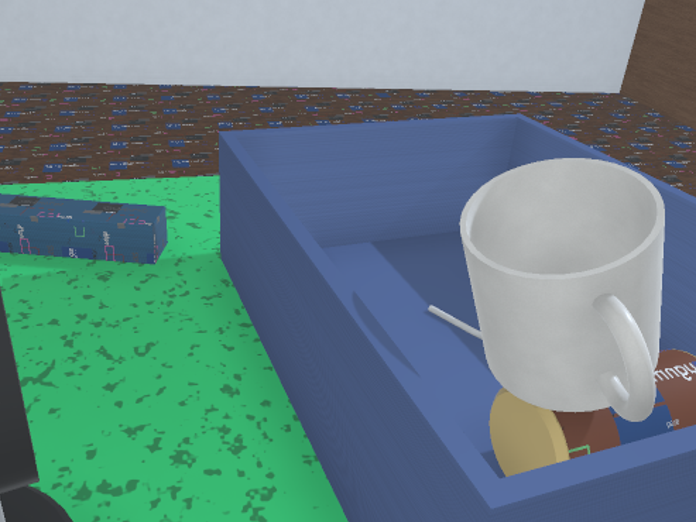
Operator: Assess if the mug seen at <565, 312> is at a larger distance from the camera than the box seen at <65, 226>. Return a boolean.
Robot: false
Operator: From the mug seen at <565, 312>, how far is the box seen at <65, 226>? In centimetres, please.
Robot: approx. 43.4 cm
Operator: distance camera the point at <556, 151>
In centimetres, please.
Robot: approx. 59.1 cm
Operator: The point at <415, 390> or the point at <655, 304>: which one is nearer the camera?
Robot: the point at <415, 390>
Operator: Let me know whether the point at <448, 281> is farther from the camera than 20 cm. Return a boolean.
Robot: true
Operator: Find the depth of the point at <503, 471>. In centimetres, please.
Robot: approx. 38.3 cm
